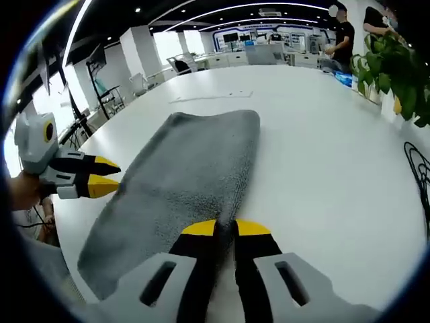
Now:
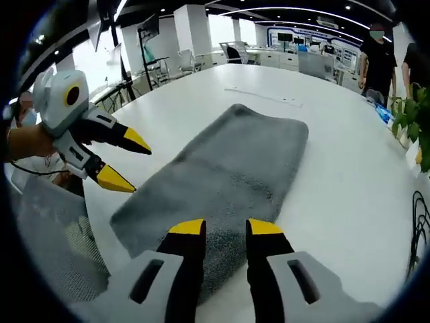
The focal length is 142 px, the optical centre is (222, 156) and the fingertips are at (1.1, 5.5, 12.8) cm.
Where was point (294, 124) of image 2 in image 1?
[240, 115]
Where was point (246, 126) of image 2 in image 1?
[186, 132]
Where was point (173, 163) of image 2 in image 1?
[113, 200]
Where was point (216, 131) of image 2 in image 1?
[154, 149]
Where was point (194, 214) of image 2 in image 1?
[144, 245]
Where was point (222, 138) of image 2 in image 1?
[160, 156]
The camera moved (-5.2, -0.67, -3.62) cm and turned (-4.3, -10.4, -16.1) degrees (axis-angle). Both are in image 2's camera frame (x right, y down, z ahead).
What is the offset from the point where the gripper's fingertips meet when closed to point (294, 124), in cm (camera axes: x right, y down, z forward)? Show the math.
Same point in image 1: (240, 115)
Lens distortion: too large to triangulate
Estimated depth ≈ 24.4 cm
Right of the camera ≈ 13.9 cm
Down from the camera ≈ -6.1 cm
From the fingertips = (right, down, depth) - fingertips = (13.9, -6.1, 24.4) - (1.1, 5.5, 12.8) = (12.8, -11.6, 11.6) cm
Is that point where the fingertips would close? no
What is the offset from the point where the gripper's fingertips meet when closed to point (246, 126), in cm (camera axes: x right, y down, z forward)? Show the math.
Same point in image 1: (186, 132)
Lens distortion: too large to triangulate
Estimated depth ≈ 27.4 cm
Right of the camera ≈ 4.9 cm
Down from the camera ≈ -6.0 cm
From the fingertips = (right, down, depth) - fingertips = (4.9, -6.0, 27.4) - (1.1, 5.5, 12.8) = (3.8, -11.5, 14.6) cm
Is that point where the fingertips would close? no
